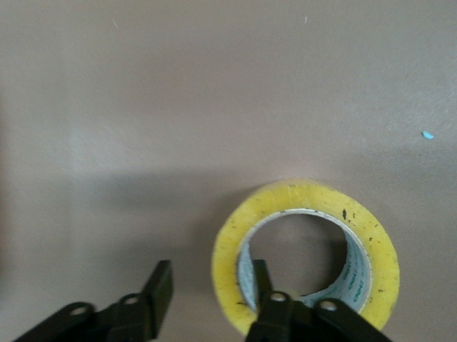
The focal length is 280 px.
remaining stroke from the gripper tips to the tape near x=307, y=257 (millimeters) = 38
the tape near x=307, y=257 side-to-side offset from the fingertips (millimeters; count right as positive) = 68
